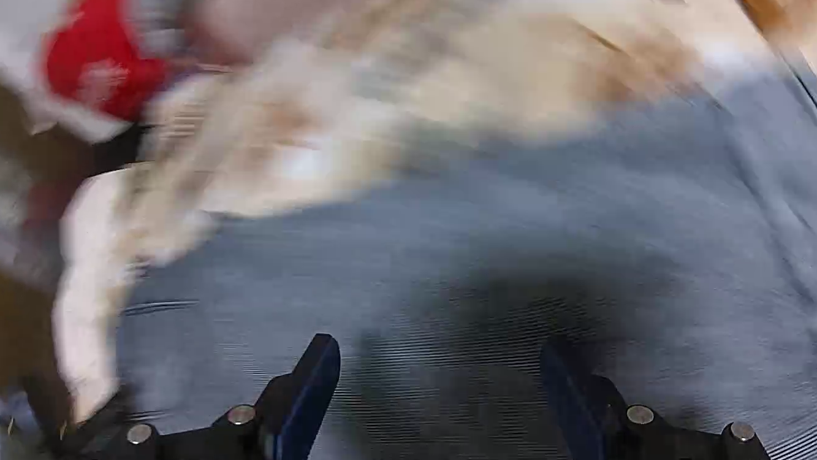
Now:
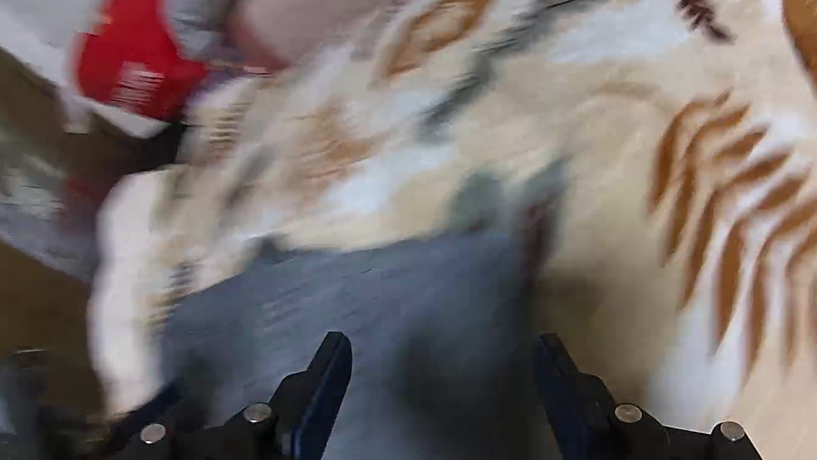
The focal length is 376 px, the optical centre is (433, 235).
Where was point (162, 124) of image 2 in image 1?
[123, 125]
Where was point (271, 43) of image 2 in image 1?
[231, 39]
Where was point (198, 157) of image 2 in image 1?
[157, 154]
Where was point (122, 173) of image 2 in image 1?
[84, 177]
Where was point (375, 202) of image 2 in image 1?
[333, 173]
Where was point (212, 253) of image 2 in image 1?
[171, 241]
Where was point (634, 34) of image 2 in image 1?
[589, 3]
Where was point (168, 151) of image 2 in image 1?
[128, 153]
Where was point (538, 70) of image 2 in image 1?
[494, 40]
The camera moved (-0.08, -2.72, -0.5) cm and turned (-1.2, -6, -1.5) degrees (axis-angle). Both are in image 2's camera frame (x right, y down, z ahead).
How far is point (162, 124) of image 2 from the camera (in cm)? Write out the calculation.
Same point in image 1: (123, 125)
Lens distortion: too large to triangulate
Depth by eye ≈ 72.4 cm
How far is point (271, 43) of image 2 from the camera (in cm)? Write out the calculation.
Same point in image 1: (231, 39)
Lens distortion: too large to triangulate
Depth by eye ≈ 59.3 cm
